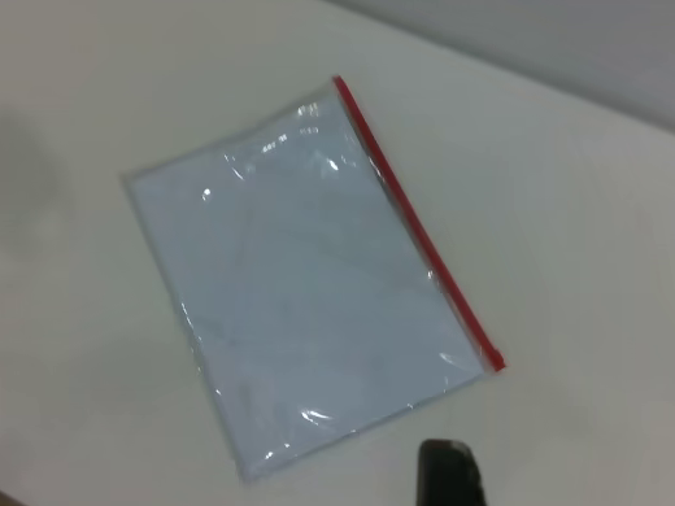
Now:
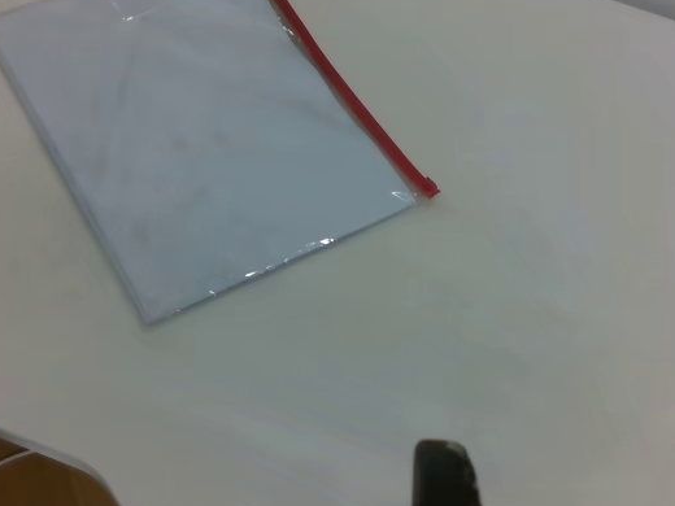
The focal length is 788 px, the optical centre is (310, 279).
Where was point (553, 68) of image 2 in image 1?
[632, 234]
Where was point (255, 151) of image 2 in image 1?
[347, 315]
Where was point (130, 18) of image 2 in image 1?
[249, 179]
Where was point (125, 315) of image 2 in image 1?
[230, 470]
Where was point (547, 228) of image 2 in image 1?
[606, 406]
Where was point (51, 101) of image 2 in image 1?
[180, 262]
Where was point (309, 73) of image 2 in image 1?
[401, 236]
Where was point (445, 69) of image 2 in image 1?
[527, 233]
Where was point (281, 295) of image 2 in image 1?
[359, 459]
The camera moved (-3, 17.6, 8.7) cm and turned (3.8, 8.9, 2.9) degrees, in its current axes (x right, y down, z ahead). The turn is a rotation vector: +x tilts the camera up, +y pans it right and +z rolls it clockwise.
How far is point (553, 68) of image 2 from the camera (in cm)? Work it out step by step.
Same point in image 1: (632, 234)
Lens distortion: small
Without the rotation = (632, 234) rotated by (-3.8, -8.9, -2.9) degrees = (495, 275)
Disparity in y = 275 - 68 = 207 px
Pixels from centre = 275 - 279 = -4 px
Depth = (focal length * move down - pixels from centre * move ahead) / disparity = (788 * 17.6 - (-4) * 8.7) / 207 = (13868.8 - (-34.8)) / 207 = 13903.6 / 207 = 67.2 cm
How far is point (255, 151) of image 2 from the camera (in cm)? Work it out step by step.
Same point in image 1: (347, 315)
Lens distortion: small
Without the rotation = (347, 315) rotated by (-3.8, -8.9, -2.9) degrees = (227, 369)
Disparity in y = 369 - 151 = 218 px
Pixels from centre = 369 - 279 = 90 px
Depth = (focal length * move down - pixels from centre * move ahead) / disparity = (788 * 17.6 - 90 * 8.7) / 218 = (13868.8 - 783) / 218 = 13085.8 / 218 = 60.0 cm
